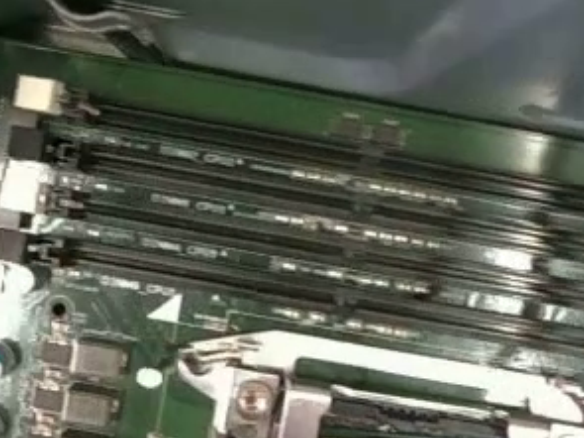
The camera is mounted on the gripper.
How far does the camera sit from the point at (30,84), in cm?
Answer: 15 centimetres
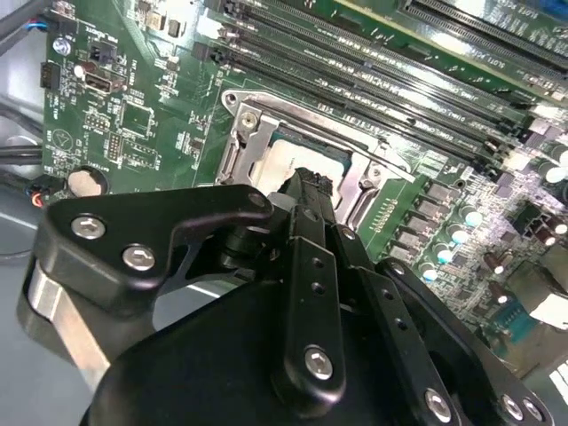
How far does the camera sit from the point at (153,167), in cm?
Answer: 20 centimetres
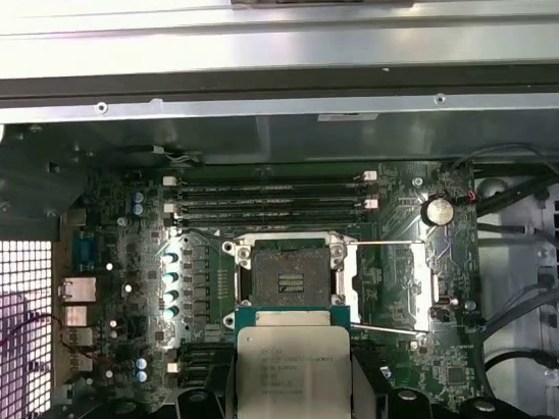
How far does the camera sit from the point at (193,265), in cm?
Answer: 30 centimetres
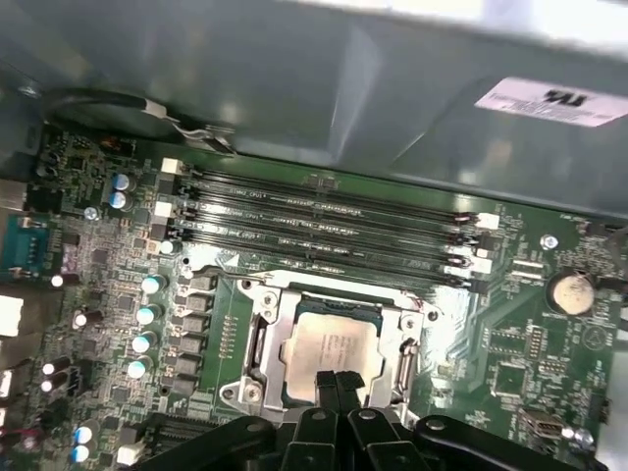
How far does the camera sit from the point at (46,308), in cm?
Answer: 18 centimetres
